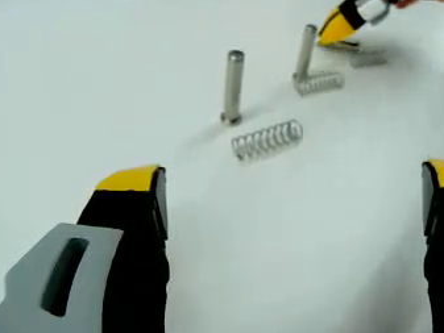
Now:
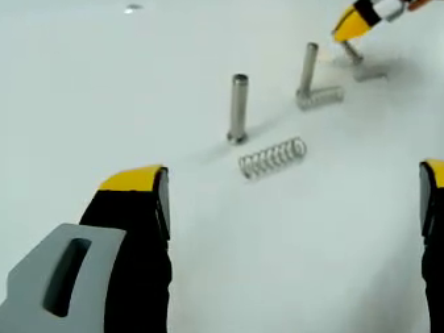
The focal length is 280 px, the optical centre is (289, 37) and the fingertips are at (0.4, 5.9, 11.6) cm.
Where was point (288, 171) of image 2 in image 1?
[283, 154]
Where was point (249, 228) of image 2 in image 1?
[242, 212]
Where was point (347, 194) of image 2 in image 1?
[344, 180]
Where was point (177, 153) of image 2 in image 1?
[168, 134]
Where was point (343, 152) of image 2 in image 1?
[340, 137]
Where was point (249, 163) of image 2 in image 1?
[243, 144]
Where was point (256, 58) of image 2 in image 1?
[252, 41]
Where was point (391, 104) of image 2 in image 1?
[390, 93]
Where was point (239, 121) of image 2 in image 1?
[233, 102]
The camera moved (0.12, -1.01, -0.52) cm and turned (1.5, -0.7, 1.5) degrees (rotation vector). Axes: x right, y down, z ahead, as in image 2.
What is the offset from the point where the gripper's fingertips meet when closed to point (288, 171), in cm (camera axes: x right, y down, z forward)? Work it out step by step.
In image 1: (283, 154)
Lens distortion: too large to triangulate
Depth ≈ 19.0 cm
Right of the camera ≈ -0.1 cm
Down from the camera ≈ 9.9 cm
Offset = (right, down, depth) - fingertips = (-0.1, 9.9, 19.0) - (0.4, 5.9, 11.6) = (-0.5, 4.0, 7.4) cm
If I closed now, would that point be between the fingertips? no
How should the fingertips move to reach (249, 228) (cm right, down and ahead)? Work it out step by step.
In image 1: (242, 212)
Lens distortion: too large to triangulate
Depth ≈ 13.9 cm
Right of the camera ≈ -2.4 cm
Down from the camera ≈ 11.5 cm
Offset = (right, down, depth) - fingertips = (-2.4, 11.5, 13.9) - (0.4, 5.9, 11.6) = (-2.8, 5.6, 2.3) cm
If I closed now, would that point be between the fingertips? no
